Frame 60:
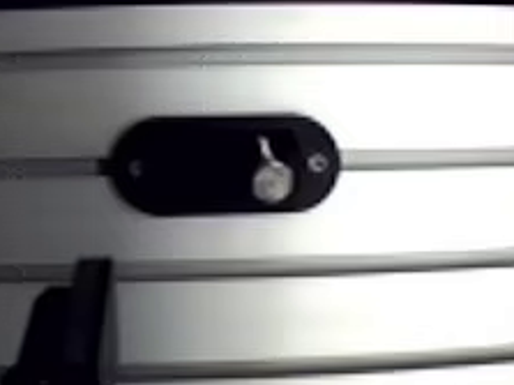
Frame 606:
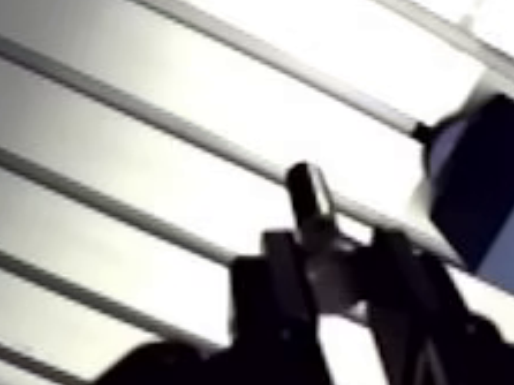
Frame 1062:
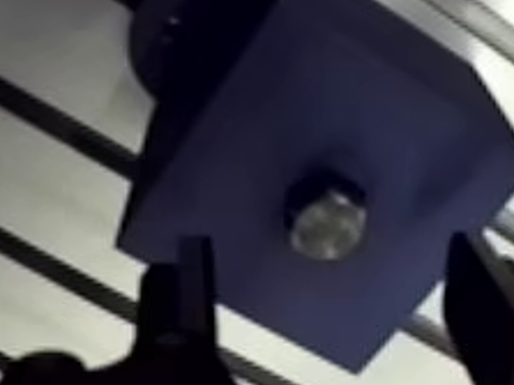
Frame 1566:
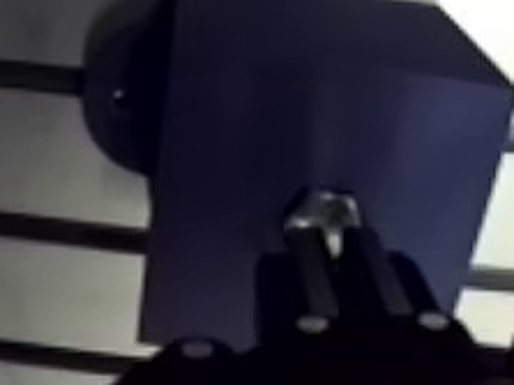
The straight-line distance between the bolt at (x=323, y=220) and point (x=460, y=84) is 4.1 cm.
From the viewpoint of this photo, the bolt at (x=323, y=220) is 18.7 cm away.
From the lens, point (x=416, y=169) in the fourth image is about 19.0 cm away.
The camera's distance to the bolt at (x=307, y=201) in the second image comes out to 20.4 cm.
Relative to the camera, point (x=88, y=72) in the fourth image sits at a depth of 24.4 cm.
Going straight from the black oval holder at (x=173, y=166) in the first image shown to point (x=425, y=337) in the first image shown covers 15.1 cm.
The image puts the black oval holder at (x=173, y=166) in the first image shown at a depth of 40.0 cm.
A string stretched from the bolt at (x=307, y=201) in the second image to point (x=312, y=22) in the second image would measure 21.9 cm.
